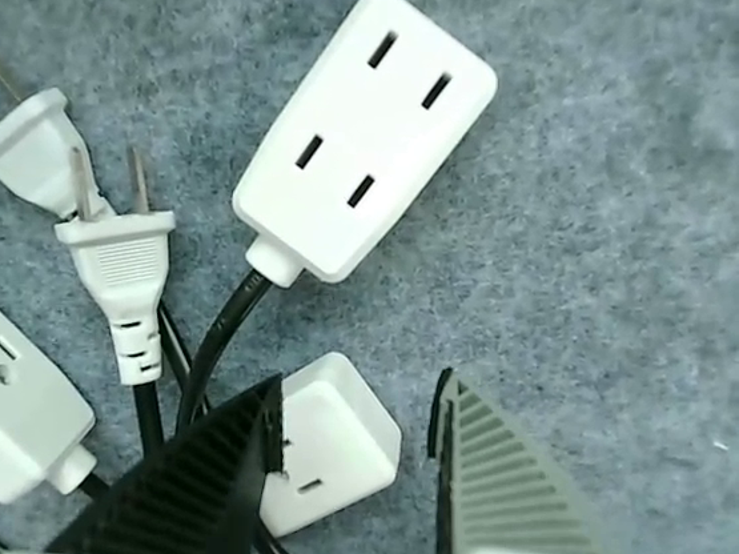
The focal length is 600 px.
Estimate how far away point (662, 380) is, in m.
0.139
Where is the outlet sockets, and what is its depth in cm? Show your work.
Position in the image: (360, 131)
Edges: (258, 272), (441, 28)
Size in the image = √((441 − 258)² + (272 − 28)²) = 305 px
Real size ≈ 5.5 cm
Distance from the camera = focal length × real size / size in the image = 600 × 5.5 / 305 = 10.8 cm
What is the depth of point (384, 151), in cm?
10.8
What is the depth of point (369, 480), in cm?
13.4
